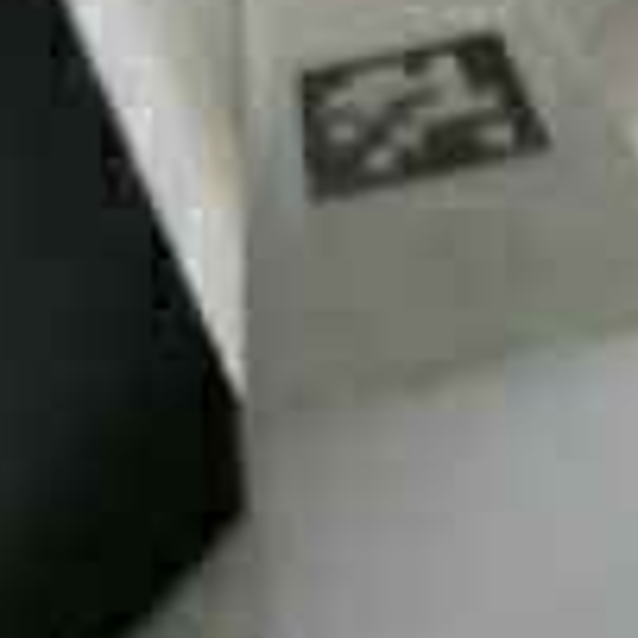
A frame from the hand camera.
Tell me if the point at (224, 483) is beyond 6.6 cm from the camera.
=> Yes
How far off is the point at (180, 300) from whoever took this picture?
=> 15.2 cm
distance from camera to the point at (211, 249)?
=> 12.4 cm
From where this photo was taken, how far away is the point at (135, 47)?
=> 11.8 cm
Does the point at (198, 344) lie beyond 7 cm of the camera?
=> Yes
please estimate depth for the point at (9, 173)
=> 14.7 cm
dist the point at (224, 483) to the point at (211, 249)?
=> 4.0 cm
The point at (135, 47) is how far from the point at (180, 300)?
=> 3.8 cm
